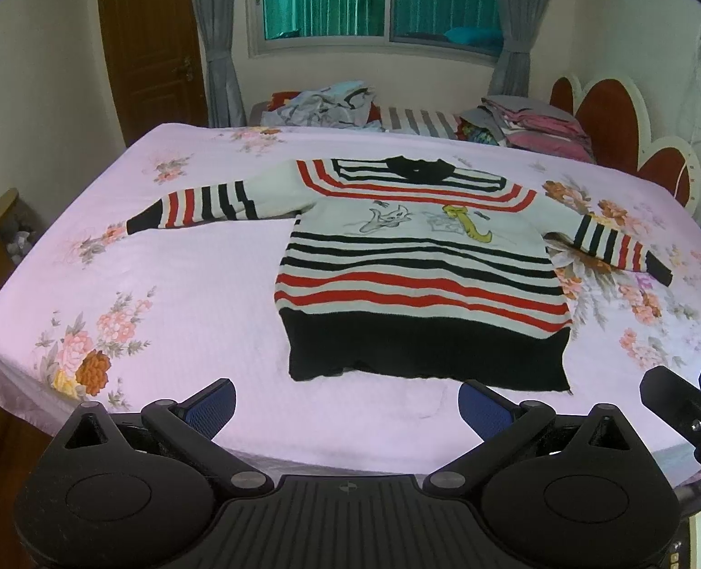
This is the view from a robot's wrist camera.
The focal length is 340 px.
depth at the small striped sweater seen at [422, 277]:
46.0 centimeters
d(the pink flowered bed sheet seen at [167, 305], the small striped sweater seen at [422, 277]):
35.5 centimeters
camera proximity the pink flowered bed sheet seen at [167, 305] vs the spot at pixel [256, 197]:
the pink flowered bed sheet seen at [167, 305]
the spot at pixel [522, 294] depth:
44.8 centimeters
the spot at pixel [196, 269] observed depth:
47.3 centimeters
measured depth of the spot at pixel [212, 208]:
58.8 centimeters
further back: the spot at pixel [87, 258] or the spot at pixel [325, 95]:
the spot at pixel [325, 95]
